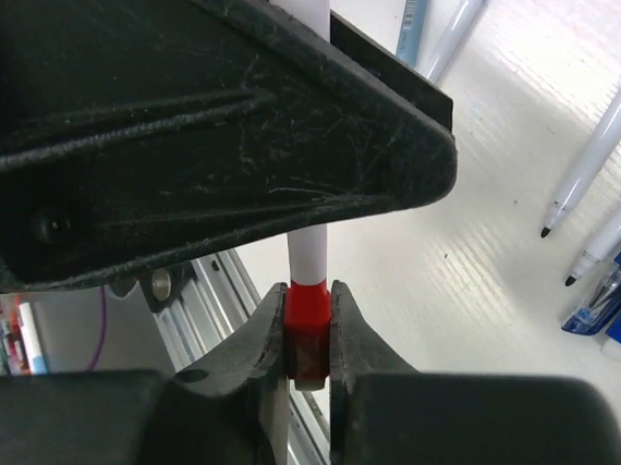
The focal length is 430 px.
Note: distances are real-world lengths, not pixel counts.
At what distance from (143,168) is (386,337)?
0.21 m

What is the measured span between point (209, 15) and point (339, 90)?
0.073 feet

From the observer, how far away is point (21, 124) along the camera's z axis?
0.213 feet

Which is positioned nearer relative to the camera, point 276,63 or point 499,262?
point 276,63

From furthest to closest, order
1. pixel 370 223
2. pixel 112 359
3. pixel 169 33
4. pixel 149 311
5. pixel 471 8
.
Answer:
pixel 112 359 > pixel 149 311 > pixel 370 223 > pixel 471 8 > pixel 169 33

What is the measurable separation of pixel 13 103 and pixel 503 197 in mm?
199

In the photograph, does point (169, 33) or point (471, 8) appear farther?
point (471, 8)

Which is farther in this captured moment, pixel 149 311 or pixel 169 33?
pixel 149 311

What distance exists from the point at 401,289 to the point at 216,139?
19.2 centimetres

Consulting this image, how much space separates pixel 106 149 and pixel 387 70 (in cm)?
5.4

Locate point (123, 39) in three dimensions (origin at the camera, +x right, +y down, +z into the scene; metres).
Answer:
(-0.027, -0.028, 0.063)

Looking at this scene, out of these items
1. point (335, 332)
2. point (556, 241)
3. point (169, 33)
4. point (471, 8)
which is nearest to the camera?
point (169, 33)

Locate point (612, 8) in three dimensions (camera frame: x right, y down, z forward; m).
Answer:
(0.129, -0.096, 0.177)

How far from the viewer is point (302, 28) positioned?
0.07m

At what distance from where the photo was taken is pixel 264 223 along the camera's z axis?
0.08 meters

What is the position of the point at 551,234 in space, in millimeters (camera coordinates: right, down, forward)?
(111, 1, 192)

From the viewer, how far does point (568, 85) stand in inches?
7.42

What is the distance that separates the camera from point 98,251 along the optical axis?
0.07 meters

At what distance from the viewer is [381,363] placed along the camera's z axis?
79 millimetres

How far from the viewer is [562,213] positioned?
0.19 meters

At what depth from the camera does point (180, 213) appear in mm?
74

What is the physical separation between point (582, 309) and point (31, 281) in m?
0.20

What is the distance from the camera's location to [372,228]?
0.26 m
